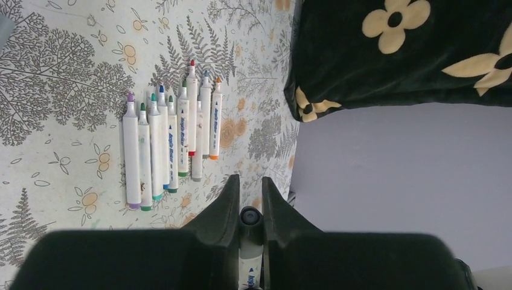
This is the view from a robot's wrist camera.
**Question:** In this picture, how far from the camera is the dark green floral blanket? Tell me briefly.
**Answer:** 500 mm from the camera.

